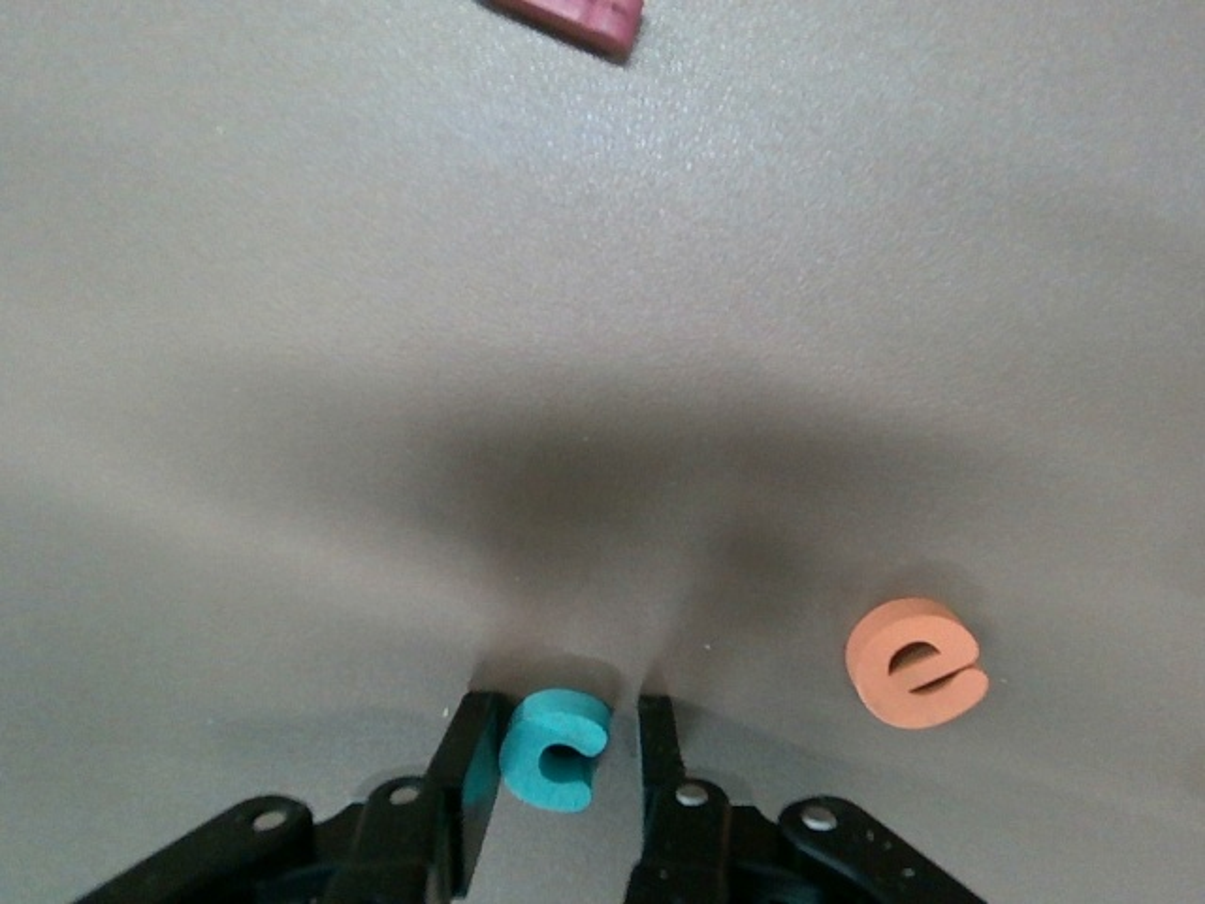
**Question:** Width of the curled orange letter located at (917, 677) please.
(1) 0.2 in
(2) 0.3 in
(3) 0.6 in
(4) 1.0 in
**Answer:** 4

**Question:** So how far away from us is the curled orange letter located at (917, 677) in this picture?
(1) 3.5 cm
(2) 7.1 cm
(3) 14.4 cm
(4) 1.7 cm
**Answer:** 3

